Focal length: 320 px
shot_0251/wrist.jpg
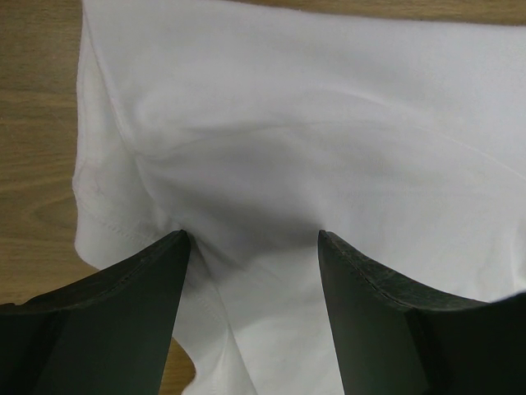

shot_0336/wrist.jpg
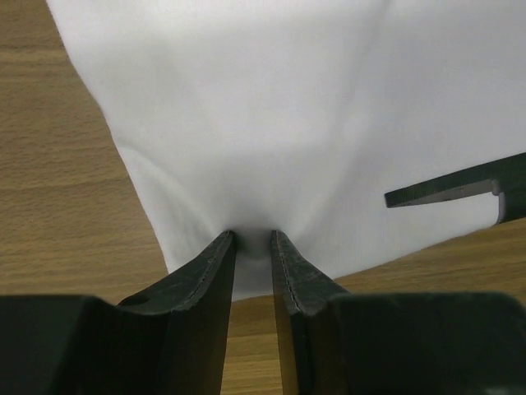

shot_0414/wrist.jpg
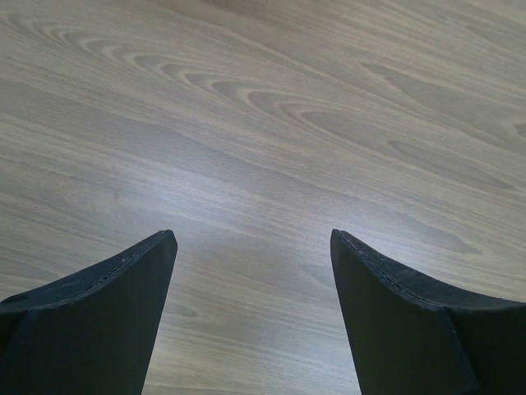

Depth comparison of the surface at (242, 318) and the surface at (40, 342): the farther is the surface at (242, 318).
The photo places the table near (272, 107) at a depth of 31.9 cm.
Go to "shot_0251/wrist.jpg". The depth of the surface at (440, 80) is 13.8 cm.
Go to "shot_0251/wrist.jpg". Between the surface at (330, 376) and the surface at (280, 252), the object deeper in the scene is the surface at (330, 376).
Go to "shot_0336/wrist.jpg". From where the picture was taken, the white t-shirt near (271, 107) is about 13.2 cm away.
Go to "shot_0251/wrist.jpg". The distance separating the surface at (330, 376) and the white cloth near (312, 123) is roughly 14.7 cm.
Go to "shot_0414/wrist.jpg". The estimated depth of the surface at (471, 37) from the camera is 36.4 cm.
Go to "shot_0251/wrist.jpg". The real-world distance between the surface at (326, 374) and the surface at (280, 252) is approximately 8.8 cm.
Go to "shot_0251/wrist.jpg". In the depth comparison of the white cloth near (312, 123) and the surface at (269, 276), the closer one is the white cloth near (312, 123).
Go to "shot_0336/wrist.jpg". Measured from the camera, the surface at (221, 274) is 11.0 cm away.
